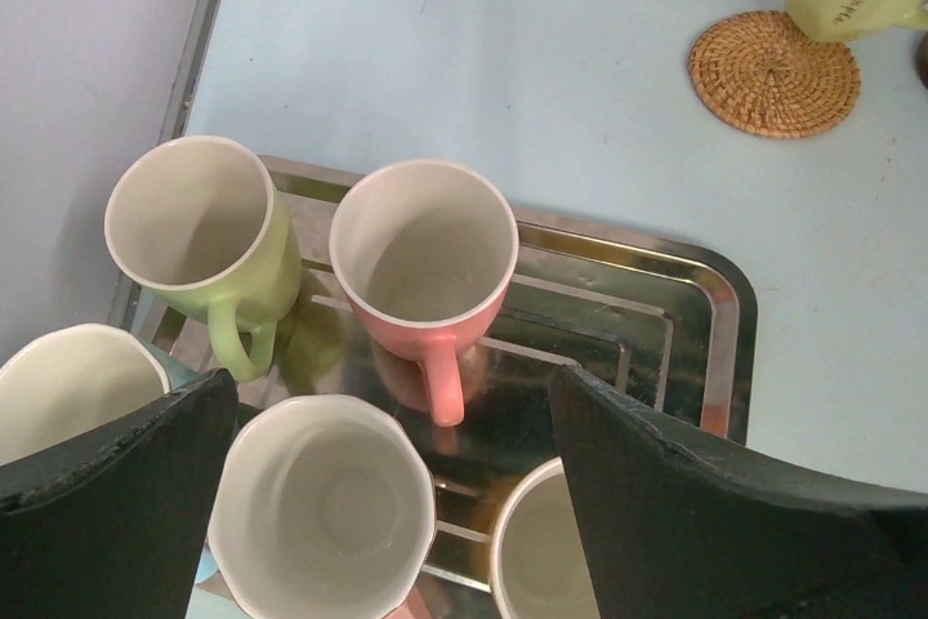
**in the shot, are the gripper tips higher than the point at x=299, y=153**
No.

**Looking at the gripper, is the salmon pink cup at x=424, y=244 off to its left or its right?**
Right.

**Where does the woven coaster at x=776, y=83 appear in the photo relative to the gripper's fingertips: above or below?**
Above.

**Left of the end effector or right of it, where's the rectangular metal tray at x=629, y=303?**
Right.

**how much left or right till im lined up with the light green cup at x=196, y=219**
Left: 0.108 meters.

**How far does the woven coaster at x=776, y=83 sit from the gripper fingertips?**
About 0.380 meters.

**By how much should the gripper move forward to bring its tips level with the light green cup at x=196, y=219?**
About 0.154 meters.

